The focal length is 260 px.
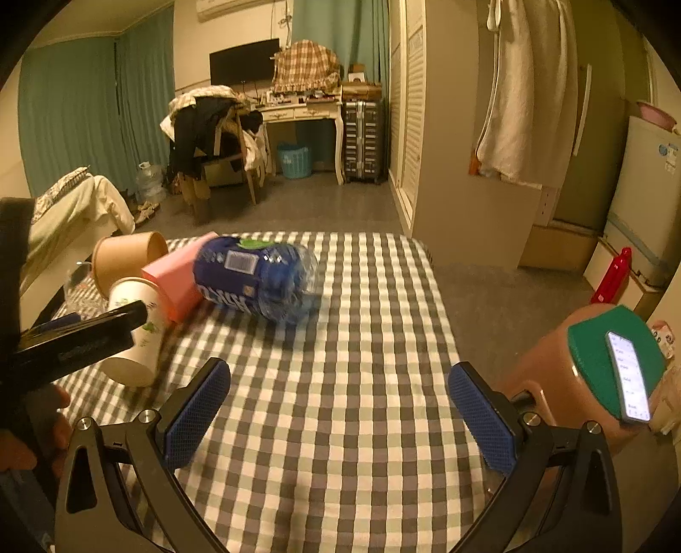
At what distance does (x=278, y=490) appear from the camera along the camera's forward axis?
122 millimetres

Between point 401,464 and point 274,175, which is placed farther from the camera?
point 274,175

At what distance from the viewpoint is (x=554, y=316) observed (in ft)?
2.89

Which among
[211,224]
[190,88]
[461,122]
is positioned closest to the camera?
[461,122]

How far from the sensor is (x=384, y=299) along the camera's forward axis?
25.3 cm

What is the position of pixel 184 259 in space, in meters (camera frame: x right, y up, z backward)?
(-0.154, 0.026, -0.226)

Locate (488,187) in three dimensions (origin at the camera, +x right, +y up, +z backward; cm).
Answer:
(60.5, 40.1, -89.5)

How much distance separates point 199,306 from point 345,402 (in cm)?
18.5

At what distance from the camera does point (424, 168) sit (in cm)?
89.4

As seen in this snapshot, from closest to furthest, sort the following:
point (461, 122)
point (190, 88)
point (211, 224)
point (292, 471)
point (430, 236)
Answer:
1. point (292, 471)
2. point (461, 122)
3. point (430, 236)
4. point (211, 224)
5. point (190, 88)

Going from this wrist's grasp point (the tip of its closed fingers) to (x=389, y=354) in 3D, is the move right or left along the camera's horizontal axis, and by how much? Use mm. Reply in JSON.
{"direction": "right", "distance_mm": 38}

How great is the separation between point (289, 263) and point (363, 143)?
1.97 meters

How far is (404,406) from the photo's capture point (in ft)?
0.54

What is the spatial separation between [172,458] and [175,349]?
0.616ft

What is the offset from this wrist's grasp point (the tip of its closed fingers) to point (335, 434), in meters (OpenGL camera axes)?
(-0.004, -0.062, -0.024)

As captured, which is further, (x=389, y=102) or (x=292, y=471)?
(x=389, y=102)

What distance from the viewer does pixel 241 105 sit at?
1310 mm

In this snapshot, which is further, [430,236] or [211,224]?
[211,224]

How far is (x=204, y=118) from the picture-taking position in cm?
107.0

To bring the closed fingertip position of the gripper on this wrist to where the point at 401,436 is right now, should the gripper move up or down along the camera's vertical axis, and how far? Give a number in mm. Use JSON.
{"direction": "down", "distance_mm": 63}

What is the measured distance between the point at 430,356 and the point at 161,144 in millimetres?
3531

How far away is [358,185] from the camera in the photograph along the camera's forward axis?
2036 mm

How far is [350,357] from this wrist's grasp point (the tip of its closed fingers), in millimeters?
77

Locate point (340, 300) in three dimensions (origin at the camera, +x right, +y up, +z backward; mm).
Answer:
(0, -14, -254)

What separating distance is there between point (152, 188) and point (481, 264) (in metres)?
2.79

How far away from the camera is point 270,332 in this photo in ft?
0.74

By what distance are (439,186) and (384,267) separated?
808mm
